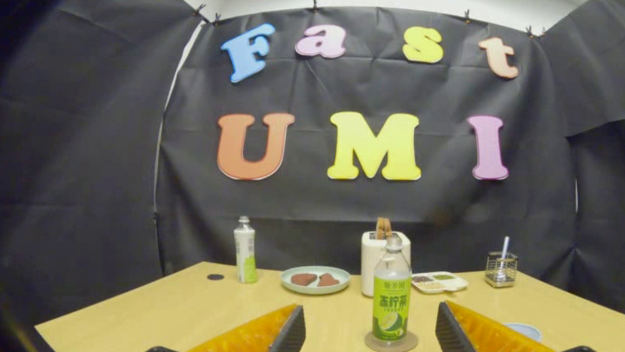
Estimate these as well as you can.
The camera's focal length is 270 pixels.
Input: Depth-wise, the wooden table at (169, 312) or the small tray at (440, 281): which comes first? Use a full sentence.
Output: Of the wooden table at (169, 312) and the small tray at (440, 281), the shallower in depth is the wooden table.
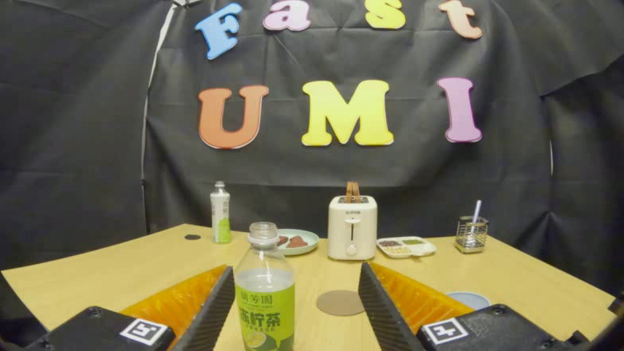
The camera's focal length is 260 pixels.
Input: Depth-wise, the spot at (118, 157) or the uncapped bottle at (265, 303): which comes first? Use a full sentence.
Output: Of the spot at (118, 157) and the uncapped bottle at (265, 303), the shallower in depth is the uncapped bottle at (265, 303).
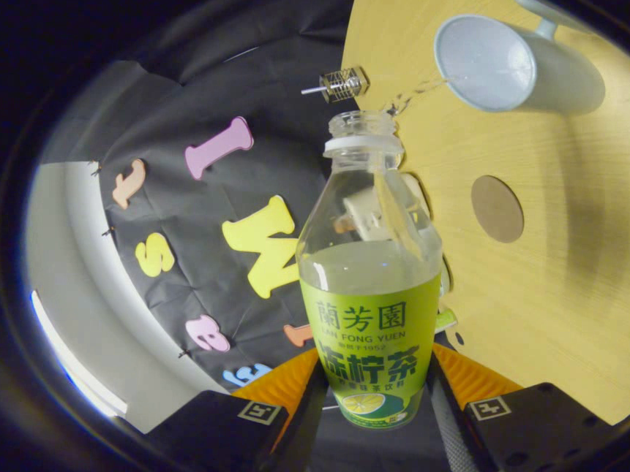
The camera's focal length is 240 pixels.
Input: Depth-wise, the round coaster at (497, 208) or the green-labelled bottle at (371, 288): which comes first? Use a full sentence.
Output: Of the round coaster at (497, 208) and the green-labelled bottle at (371, 288), the shallower in depth is the green-labelled bottle.
